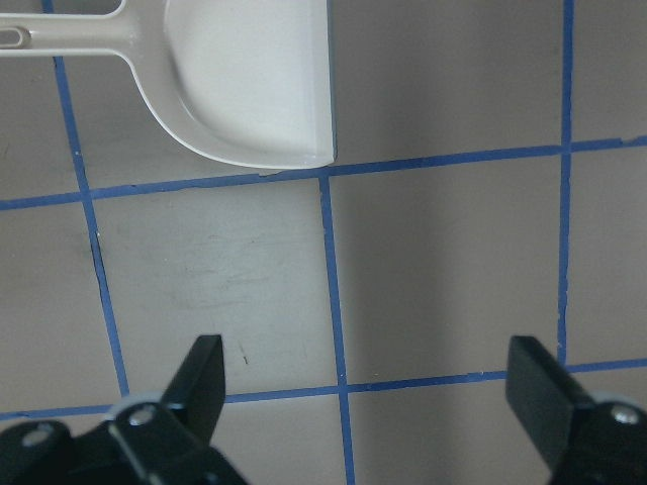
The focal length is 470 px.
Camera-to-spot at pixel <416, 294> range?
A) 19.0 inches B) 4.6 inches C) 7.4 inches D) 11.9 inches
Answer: A
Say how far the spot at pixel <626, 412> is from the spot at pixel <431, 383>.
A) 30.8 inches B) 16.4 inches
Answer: B
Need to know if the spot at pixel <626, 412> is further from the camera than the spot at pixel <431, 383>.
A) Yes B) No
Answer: B
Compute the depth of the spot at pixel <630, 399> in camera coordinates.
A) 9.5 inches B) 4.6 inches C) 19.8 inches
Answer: C
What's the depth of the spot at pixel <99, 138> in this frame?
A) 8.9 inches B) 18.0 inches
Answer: B
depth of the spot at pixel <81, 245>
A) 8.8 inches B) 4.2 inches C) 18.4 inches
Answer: C
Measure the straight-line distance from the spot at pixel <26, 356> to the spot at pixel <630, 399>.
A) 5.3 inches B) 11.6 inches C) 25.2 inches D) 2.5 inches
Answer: C
